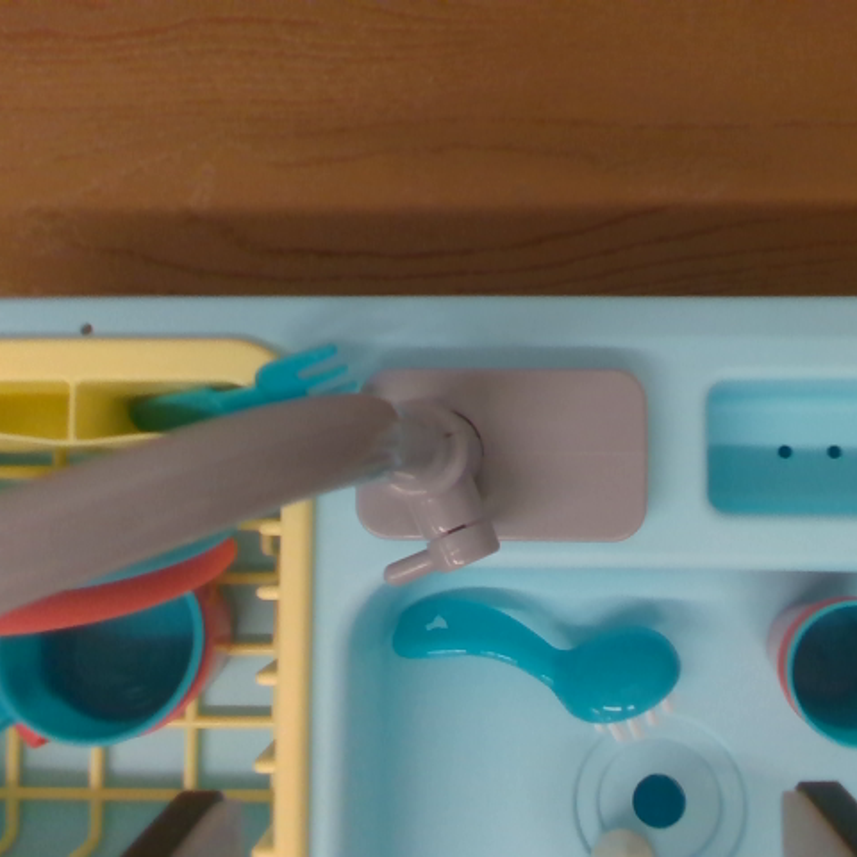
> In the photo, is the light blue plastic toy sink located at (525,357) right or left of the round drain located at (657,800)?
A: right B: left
B: left
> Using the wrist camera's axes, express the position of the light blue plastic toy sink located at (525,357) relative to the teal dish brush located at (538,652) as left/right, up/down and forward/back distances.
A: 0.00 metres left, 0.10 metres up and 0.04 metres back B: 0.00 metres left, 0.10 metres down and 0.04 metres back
A: 0.00 metres left, 0.10 metres up and 0.04 metres back
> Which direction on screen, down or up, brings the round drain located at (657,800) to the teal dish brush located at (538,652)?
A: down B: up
B: up
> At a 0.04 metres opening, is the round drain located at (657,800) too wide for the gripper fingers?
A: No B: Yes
A: No
